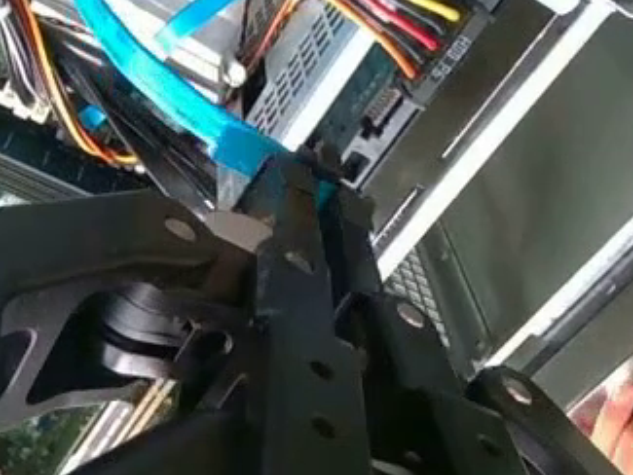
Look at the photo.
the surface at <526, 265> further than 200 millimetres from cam yep
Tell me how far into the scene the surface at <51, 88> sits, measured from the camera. about 257 millimetres
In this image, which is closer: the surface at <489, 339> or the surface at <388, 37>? the surface at <388, 37>
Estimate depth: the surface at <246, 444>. about 80 millimetres
